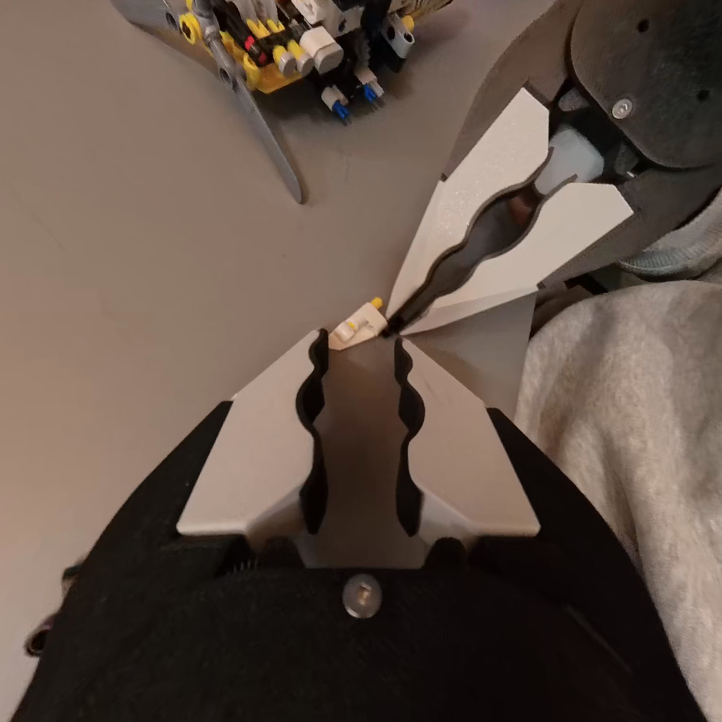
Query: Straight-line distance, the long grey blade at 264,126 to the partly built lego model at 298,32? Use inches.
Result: ~1.6 in
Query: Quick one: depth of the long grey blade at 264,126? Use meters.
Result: ~0.146 m
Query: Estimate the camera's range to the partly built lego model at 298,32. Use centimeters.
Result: ~14.3 cm
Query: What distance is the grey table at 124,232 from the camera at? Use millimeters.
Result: ~133 mm
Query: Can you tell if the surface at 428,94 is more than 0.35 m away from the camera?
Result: nope
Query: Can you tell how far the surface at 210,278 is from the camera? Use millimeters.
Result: ~142 mm
